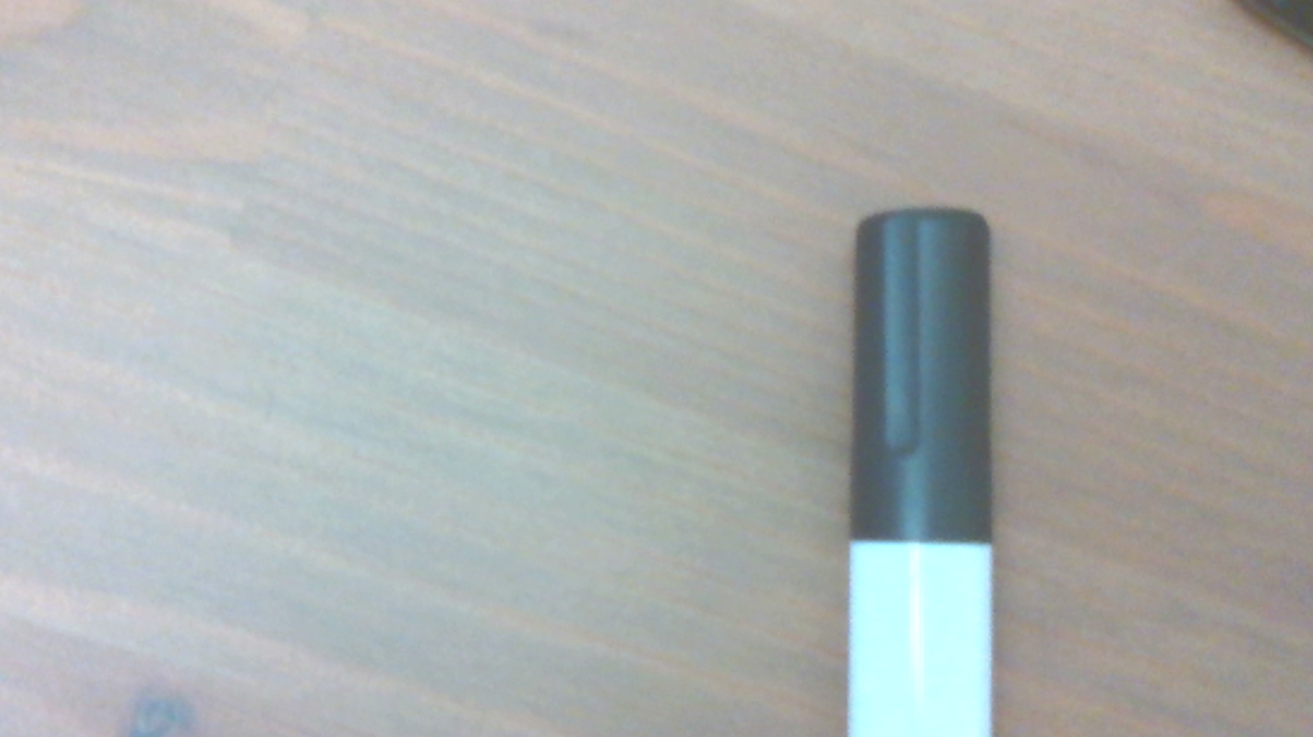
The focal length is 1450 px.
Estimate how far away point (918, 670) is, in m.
0.149
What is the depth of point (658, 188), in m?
0.167
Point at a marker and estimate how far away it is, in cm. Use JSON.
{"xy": [920, 502], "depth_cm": 15.1}
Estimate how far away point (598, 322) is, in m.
0.166
